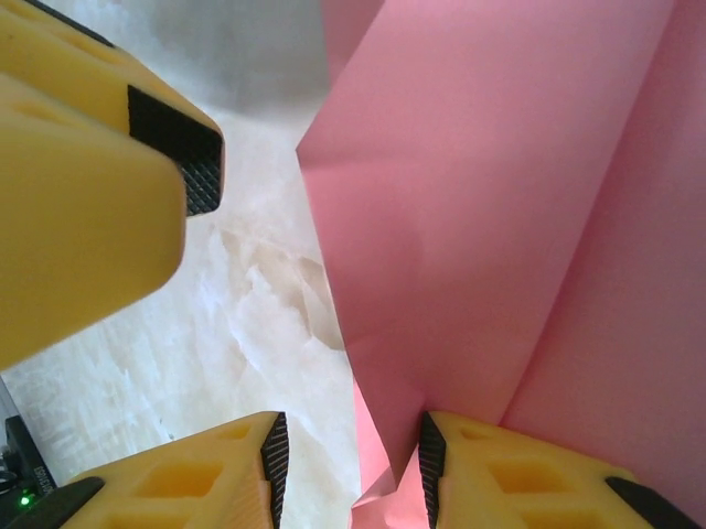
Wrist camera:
I can touch the paper at [519, 198] with my fingertips by moving 2.8cm right, 5.1cm up and 0.3cm forward.
